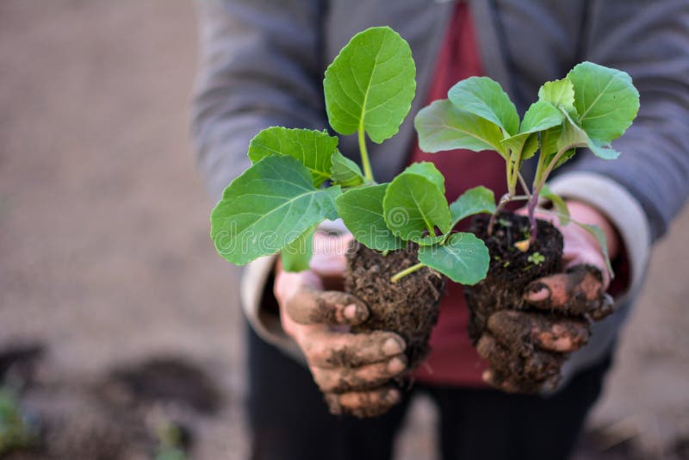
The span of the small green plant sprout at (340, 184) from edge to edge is 15 cm.
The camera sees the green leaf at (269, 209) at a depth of 51 cm.
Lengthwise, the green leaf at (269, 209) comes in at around 8 cm.
